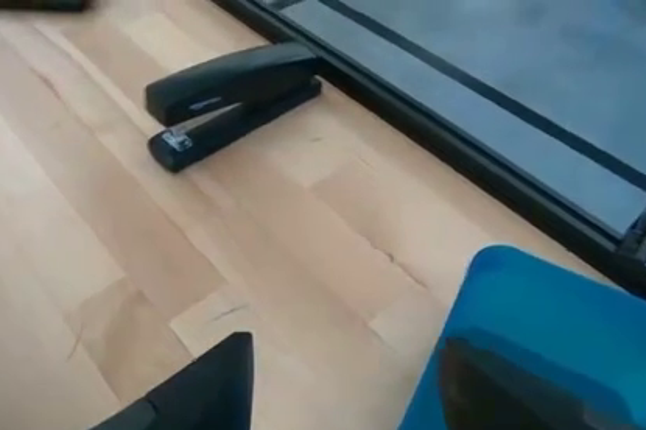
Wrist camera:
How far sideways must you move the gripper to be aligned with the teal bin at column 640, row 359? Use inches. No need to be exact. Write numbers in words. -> Seven inches to the right
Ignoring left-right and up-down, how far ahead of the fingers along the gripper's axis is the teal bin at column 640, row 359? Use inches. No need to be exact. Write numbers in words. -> Five inches
